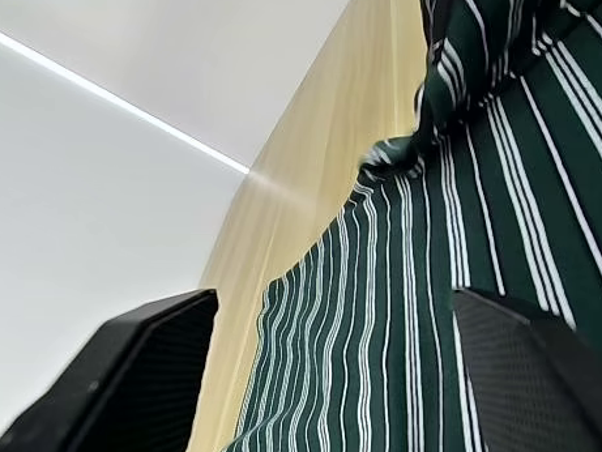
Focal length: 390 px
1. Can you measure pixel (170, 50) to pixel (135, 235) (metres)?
0.391
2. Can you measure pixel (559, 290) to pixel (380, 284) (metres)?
0.119
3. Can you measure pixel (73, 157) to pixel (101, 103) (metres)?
0.171
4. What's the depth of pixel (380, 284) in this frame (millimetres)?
242
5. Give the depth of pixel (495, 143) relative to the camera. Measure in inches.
7.8
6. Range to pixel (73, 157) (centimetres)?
86.0
